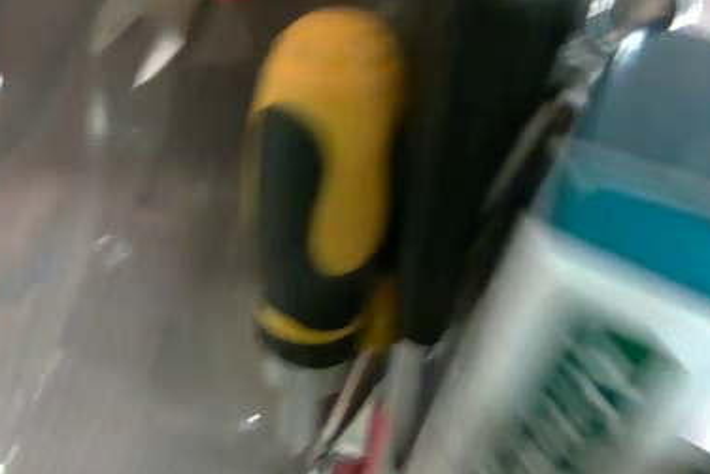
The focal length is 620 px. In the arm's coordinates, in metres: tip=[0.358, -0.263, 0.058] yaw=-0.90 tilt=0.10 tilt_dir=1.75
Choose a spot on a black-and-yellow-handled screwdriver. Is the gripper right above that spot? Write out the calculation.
Black-and-yellow-handled screwdriver: at (327, 99)
Spot straight below the gripper: (297, 341)
Gap right in the picture ~ 0.004 m
Gap up in the picture ~ 0.049 m
Picture right, in the arm's axes = (cos(yaw), sin(yaw)) = (cos(-0.90), sin(-0.90)) = (0.622, -0.783)
Picture up, in the arm's axes = (-sin(yaw), cos(yaw)) = (0.783, 0.622)
Move = gap right * picture right + gap up * picture up = 0.004 * (0.622, -0.783) + 0.049 * (0.783, 0.622) = (0.041, 0.027) m
New position = tip + move = (0.358, -0.263) + (0.041, 0.027) = (0.399, -0.236) m
Distance to move = sqrt(0.041**2 + 0.027**2) = 0.049 m
Lined up (within 0.02 m)? 0.049 >= 0.02, so no
